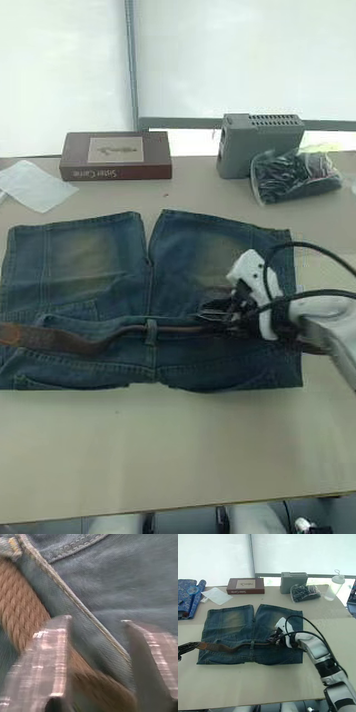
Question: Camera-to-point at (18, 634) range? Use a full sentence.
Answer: The distance from the camera to the point at (18, 634) is 112 millimetres.

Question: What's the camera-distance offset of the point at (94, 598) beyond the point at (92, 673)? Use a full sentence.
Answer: The camera's distance to the point at (94, 598) is greater than its distance to the point at (92, 673) by 45 millimetres.

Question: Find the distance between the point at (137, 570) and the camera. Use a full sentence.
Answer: Measured from the camera, the point at (137, 570) is 167 millimetres away.

